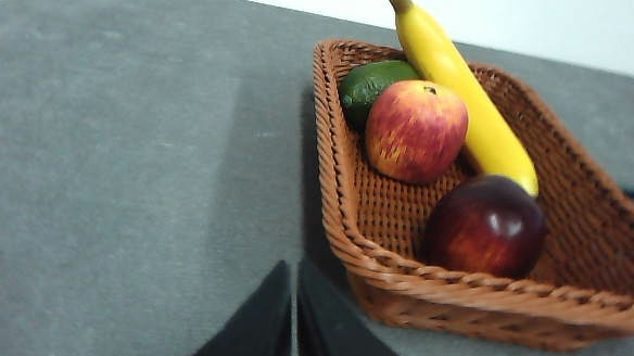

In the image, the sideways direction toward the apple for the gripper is right.
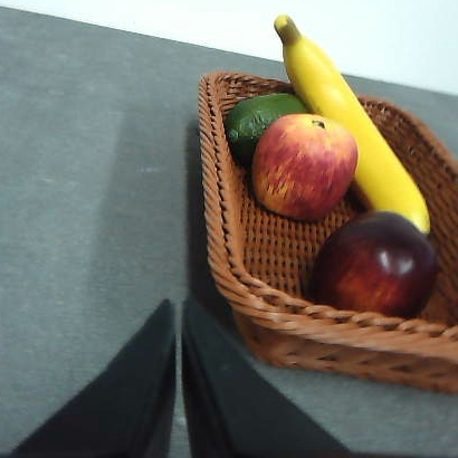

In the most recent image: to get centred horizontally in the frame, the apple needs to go left.
